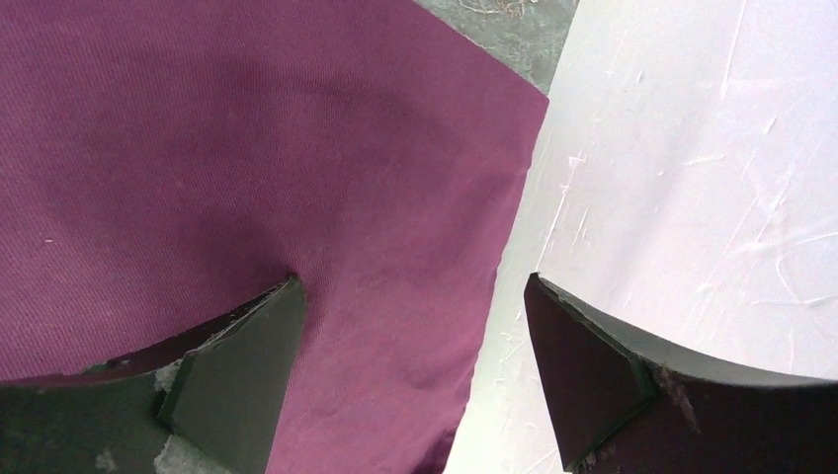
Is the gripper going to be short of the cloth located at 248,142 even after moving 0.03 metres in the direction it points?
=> Nope.
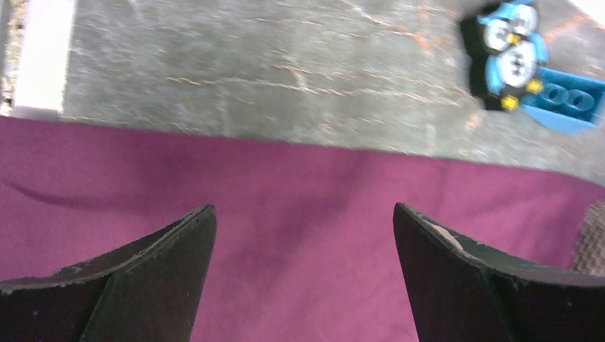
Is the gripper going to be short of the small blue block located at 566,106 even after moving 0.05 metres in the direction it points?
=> Yep.
